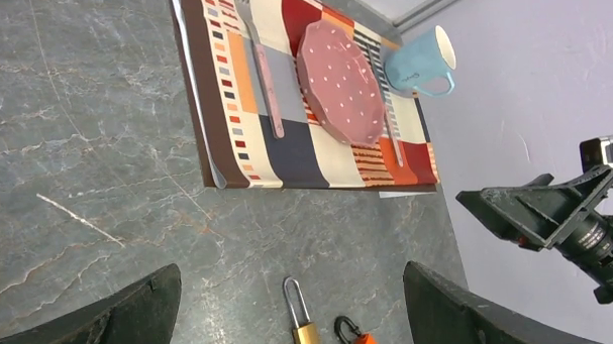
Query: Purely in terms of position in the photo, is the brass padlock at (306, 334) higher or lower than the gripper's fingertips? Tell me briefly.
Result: In the photo, the brass padlock at (306, 334) appears lower than the gripper's fingertips.
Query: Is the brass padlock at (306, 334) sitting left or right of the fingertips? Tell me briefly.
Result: Pretty sure it's right.
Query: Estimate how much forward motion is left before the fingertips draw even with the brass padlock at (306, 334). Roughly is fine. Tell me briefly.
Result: Approx. 94 mm.
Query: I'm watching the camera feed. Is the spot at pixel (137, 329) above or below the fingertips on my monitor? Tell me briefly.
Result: The spot at pixel (137, 329) appears below the fingertips in the photo.
